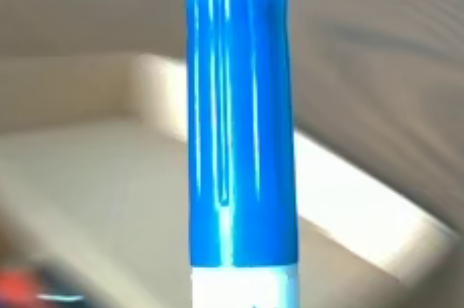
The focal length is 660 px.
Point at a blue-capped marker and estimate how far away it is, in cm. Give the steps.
Location: (244, 240)
Endpoints: (194, 285), (297, 282)
Size in the image = √((297 − 194)² + (285 − 282)²) = 103 px
Actual size ≈ 1.3 cm
Depth = focal length × actual size ÷ size in the image = 660 × 1.3 ÷ 103 = 8.3 cm
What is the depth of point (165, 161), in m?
0.392
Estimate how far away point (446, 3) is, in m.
0.460
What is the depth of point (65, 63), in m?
0.455
